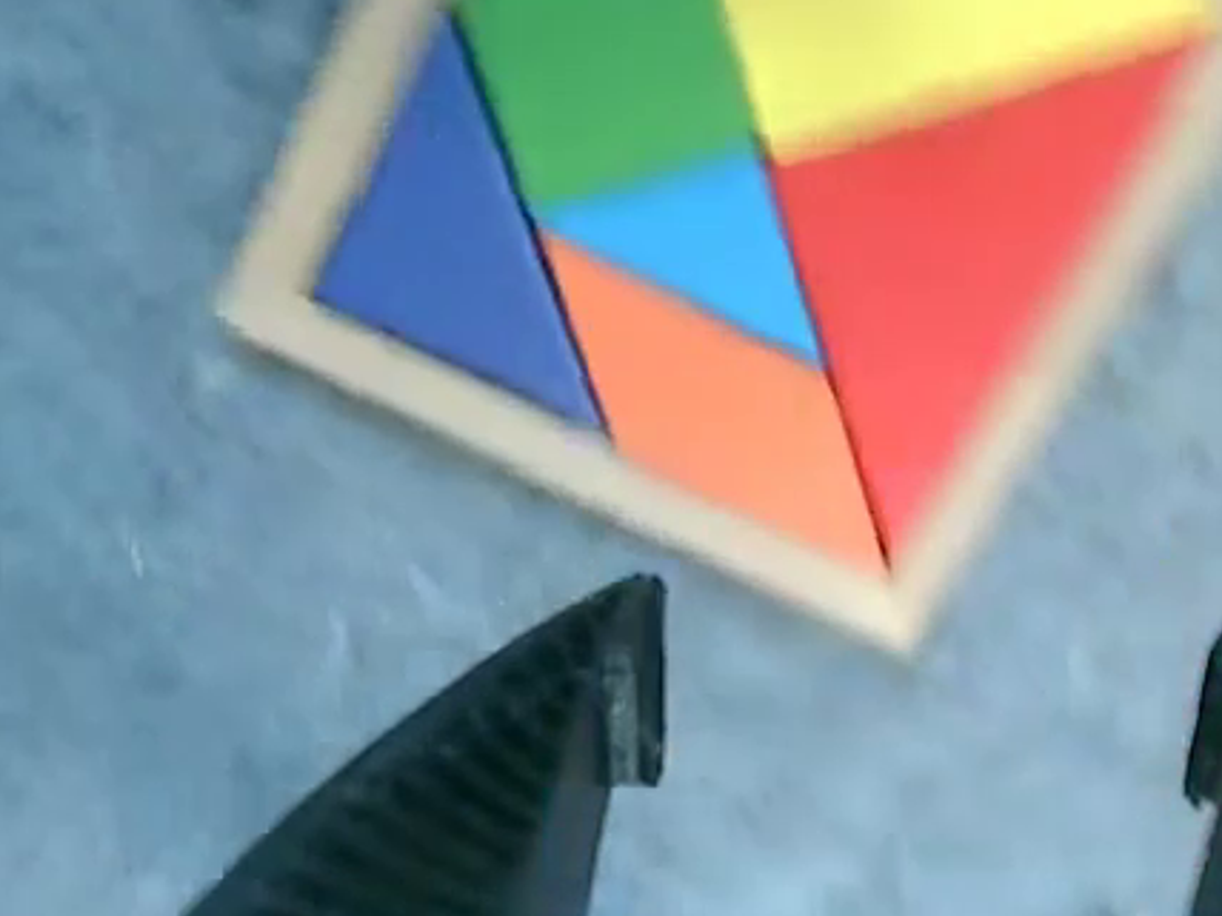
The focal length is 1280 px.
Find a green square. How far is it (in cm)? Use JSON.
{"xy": [598, 64], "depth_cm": 18.4}
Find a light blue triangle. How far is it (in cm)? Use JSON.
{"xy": [683, 232], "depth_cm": 18.9}
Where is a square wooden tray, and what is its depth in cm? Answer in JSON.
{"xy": [1054, 378], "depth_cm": 19.6}
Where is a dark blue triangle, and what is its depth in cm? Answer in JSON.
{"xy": [446, 232], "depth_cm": 19.0}
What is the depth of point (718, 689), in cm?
21.6
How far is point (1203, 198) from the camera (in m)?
0.198
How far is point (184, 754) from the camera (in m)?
0.217
